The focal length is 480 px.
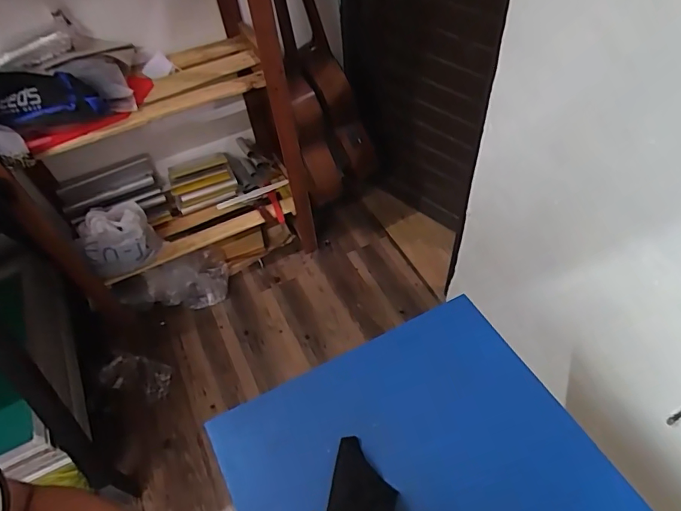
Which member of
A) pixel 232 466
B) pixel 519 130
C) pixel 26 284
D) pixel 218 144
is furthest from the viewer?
pixel 218 144

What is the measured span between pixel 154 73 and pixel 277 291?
0.887 meters

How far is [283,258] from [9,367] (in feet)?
3.363

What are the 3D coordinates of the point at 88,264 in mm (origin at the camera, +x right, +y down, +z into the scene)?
(-815, 28, 1538)

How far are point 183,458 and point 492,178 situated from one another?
122.3 centimetres

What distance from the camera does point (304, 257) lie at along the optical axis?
76.13 inches

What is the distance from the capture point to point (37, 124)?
120.4 cm

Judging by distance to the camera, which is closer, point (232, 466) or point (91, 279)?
point (232, 466)

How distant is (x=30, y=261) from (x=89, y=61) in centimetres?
66.1

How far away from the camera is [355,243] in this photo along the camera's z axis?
6.516ft

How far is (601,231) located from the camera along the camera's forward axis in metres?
0.952

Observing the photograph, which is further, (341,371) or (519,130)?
(519,130)

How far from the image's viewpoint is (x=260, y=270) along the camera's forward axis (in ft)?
6.338

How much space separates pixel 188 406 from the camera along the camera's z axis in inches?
62.01

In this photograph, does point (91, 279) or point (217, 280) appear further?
point (217, 280)

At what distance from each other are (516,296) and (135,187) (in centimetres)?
133.5

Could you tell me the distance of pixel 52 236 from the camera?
1426 millimetres

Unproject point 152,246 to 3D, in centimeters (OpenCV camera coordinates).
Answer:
(-63.3, -2.9, 159.9)

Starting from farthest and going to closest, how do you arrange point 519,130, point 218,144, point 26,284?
point 218,144, point 26,284, point 519,130

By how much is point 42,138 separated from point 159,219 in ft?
1.740

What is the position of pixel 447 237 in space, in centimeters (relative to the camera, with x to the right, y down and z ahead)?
(44.6, -7.6, 198.4)

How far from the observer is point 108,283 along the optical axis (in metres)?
1.596

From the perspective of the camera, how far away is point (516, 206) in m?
1.197
